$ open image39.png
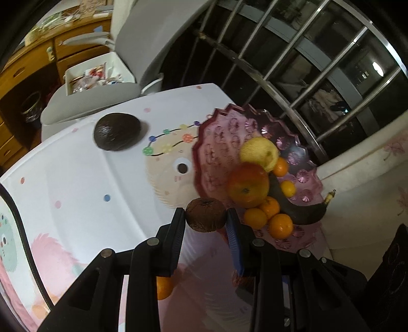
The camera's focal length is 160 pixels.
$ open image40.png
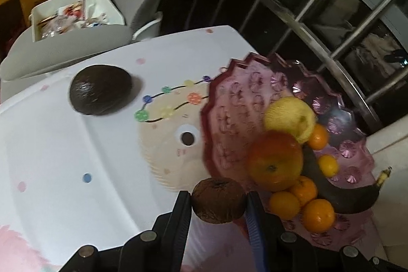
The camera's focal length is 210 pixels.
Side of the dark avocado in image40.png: left.
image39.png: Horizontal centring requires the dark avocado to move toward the right.
